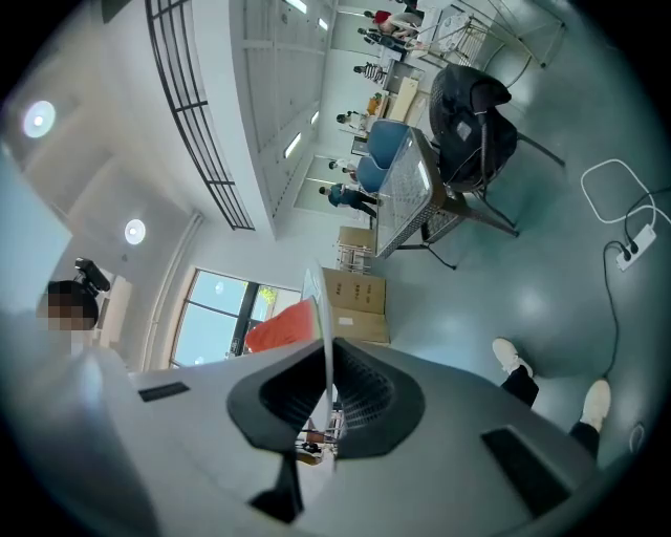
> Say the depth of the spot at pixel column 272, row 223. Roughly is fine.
~3.6 m
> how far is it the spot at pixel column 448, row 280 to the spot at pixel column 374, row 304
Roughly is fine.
~1.3 m
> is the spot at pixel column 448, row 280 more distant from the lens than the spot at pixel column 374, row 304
No
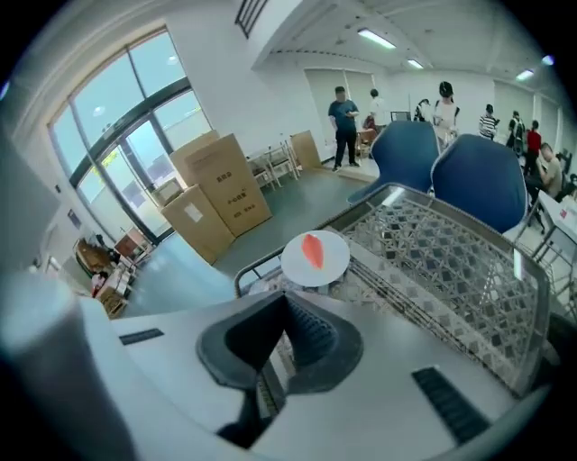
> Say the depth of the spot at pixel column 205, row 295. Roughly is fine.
~1.1 m
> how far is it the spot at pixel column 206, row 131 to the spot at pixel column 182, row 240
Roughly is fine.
~2.3 m
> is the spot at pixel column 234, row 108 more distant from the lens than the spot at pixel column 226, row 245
Yes
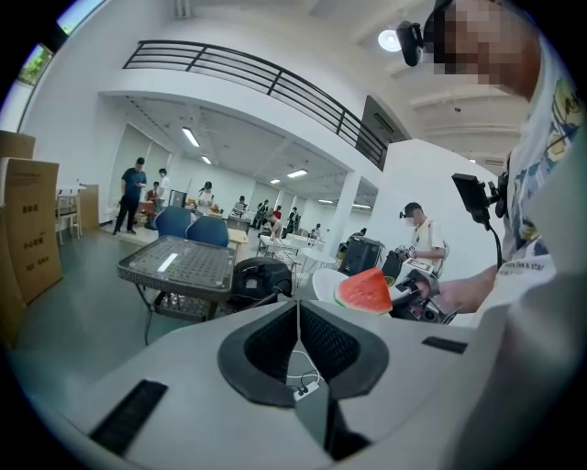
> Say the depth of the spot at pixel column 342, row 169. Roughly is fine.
~3.4 m
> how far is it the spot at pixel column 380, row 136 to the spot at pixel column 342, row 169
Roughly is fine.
~3.2 m
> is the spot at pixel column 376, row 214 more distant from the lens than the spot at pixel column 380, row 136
No
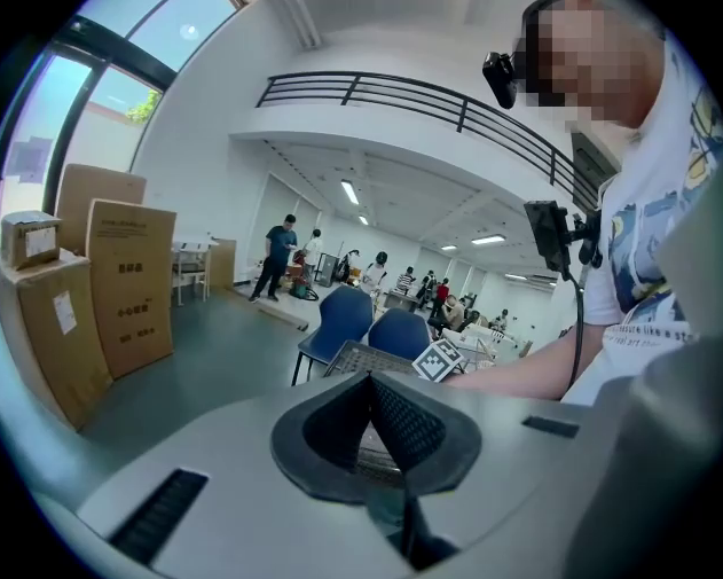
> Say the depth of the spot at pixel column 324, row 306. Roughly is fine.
~1.4 m
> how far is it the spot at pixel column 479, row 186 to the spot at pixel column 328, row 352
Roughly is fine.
~2.5 m
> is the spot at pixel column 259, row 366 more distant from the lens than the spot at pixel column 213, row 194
No
